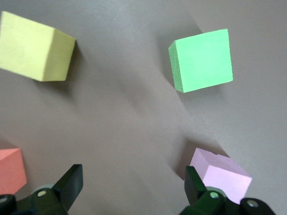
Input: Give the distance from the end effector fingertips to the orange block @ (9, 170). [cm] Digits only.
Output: 21.8
